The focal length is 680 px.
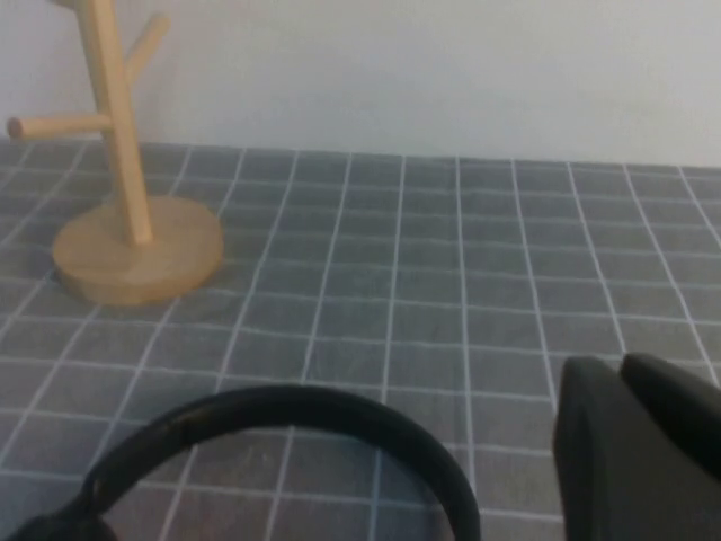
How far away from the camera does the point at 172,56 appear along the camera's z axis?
1.953ft

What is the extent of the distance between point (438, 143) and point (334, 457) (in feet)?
1.163

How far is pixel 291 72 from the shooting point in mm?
594

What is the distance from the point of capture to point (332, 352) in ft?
1.389

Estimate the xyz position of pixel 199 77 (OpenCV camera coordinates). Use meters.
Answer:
(-0.134, -0.178, 0.605)

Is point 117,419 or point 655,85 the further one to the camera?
point 655,85

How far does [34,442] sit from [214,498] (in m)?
0.108

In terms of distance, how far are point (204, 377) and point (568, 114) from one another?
0.392 metres

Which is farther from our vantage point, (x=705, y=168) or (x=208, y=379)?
(x=705, y=168)

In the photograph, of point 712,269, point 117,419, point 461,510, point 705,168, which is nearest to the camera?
point 461,510

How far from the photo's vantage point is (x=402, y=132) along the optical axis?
0.621m

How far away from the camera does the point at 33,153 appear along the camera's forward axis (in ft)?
2.085

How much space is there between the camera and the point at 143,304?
1.505 ft

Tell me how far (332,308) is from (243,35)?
267 mm

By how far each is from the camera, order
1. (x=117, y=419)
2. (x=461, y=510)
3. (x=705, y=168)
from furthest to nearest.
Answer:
1. (x=705, y=168)
2. (x=117, y=419)
3. (x=461, y=510)

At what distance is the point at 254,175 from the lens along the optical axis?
1.979 feet

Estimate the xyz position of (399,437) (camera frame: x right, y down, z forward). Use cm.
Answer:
(2.5, 8.3, 35.3)

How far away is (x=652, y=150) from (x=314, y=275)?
33.9cm

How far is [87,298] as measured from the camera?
0.460 metres

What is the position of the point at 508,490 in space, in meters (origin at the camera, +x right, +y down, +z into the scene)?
(0.079, 0.107, 0.343)

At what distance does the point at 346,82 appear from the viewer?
596mm

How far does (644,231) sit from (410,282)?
0.644ft

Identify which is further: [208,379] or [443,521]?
[208,379]
